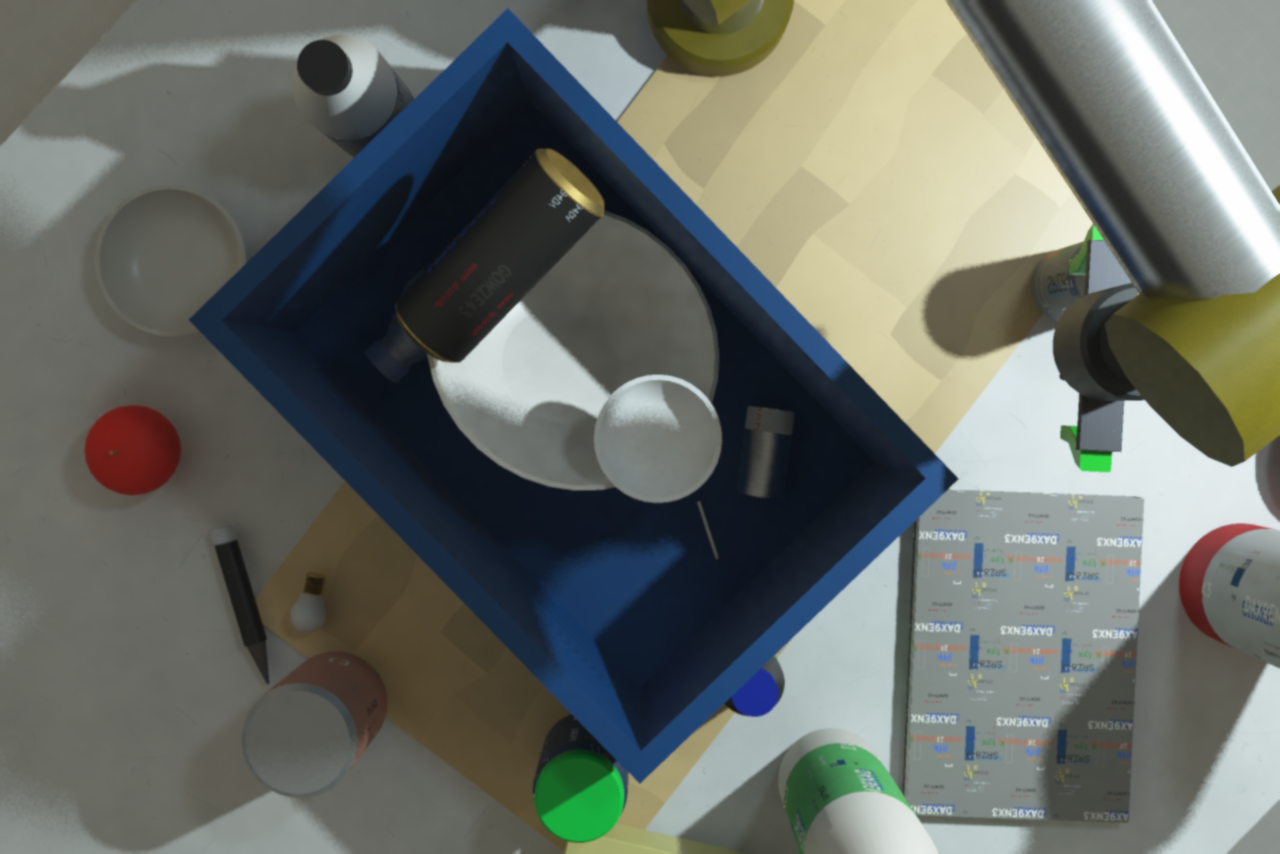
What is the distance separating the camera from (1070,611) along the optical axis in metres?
0.939

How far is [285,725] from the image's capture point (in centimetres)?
84.5

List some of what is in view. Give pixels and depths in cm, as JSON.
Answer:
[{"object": "marker", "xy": [241, 595], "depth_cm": 93.9}, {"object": "bottle", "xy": [347, 90], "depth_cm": 79.8}]

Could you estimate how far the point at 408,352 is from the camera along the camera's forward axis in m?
0.903

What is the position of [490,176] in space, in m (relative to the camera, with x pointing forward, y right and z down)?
(0.940, -0.106, -0.177)

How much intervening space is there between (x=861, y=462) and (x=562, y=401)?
0.727 ft

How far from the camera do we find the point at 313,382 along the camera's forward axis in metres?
0.854

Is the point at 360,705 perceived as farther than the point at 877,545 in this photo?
Yes

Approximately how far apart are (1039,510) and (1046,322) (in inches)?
5.29

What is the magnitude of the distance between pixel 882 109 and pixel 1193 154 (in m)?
0.477

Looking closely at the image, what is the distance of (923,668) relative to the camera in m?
0.940

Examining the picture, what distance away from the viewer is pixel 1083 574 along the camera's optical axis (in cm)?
93.8

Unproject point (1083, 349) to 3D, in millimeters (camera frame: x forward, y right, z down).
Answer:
(657, 219, -38)

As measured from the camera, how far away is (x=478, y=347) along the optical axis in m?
0.876

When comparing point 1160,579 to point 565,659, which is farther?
point 1160,579

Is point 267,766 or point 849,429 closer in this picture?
point 267,766

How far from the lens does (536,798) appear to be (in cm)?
84.8

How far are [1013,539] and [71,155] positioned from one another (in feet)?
2.364
